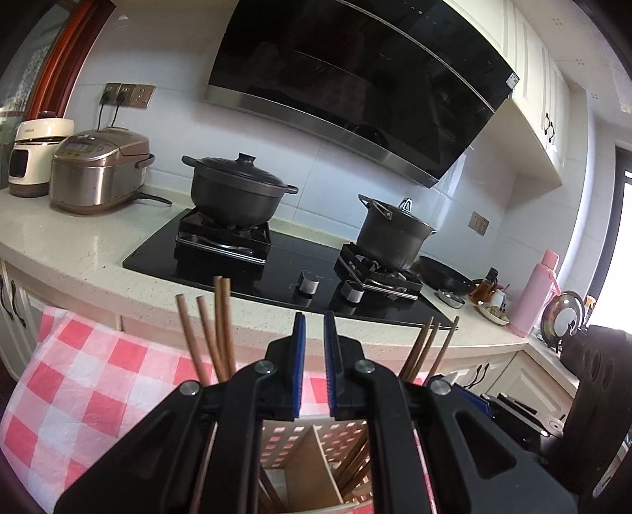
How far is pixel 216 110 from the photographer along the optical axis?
0.681 metres

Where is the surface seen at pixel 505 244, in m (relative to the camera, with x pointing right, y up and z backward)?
(1.151, 0.098, -1.142)

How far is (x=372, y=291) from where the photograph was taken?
63.1 cm

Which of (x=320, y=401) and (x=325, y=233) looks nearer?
(x=320, y=401)

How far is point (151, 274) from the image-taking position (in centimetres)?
33.4

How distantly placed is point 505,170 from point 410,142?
0.869m

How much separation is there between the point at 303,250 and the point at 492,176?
1167 mm

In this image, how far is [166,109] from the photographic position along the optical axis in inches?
24.53

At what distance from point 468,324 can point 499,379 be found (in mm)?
511

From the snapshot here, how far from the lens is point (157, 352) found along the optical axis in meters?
0.311

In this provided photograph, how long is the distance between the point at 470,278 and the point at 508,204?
0.542 meters

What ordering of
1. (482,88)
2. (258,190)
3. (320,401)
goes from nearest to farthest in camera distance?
(320,401)
(258,190)
(482,88)

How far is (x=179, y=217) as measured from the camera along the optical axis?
61.7 cm

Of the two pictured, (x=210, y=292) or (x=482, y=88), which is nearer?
(x=210, y=292)

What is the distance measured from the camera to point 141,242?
413mm

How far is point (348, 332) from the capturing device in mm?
411

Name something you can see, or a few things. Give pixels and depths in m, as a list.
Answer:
- holder (276, 439): 0.165 m

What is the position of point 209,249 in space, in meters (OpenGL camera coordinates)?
(-0.226, 0.023, -0.489)
